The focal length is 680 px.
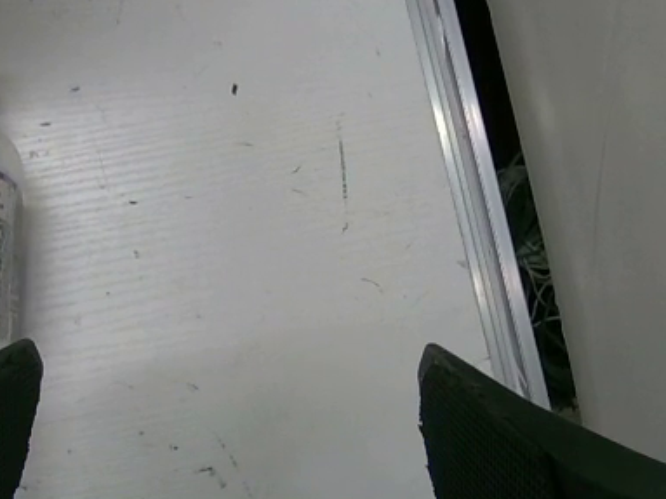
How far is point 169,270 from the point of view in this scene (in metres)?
0.308

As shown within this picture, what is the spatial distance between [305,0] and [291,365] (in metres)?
0.184

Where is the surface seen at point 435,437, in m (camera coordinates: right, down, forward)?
(0.020, 0.037, 0.134)

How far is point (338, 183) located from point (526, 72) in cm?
13.9

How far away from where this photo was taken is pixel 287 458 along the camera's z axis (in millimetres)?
308

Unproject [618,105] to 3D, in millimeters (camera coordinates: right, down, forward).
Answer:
(133, -67, 339)

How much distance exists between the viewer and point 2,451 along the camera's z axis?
0.392ft

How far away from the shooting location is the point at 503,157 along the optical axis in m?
0.405

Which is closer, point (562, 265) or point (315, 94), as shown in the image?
point (315, 94)

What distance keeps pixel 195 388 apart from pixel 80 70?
0.159 metres

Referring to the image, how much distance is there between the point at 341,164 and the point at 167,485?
0.172 metres

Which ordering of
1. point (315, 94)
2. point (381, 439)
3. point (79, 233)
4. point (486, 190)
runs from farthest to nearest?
point (486, 190), point (315, 94), point (381, 439), point (79, 233)

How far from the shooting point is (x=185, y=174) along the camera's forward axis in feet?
1.044

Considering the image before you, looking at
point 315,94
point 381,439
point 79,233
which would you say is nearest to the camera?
point 79,233

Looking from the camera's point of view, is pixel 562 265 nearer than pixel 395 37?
No

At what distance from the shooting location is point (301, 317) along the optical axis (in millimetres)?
321

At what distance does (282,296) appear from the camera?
12.62 inches

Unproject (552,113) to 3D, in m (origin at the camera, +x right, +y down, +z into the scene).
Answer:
(0.116, -0.072, 0.382)

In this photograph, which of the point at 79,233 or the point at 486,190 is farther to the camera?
the point at 486,190

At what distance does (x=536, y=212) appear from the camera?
40.9 cm

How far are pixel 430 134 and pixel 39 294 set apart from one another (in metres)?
0.207

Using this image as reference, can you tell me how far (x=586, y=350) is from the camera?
0.381 m

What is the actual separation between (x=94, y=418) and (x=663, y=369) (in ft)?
0.859
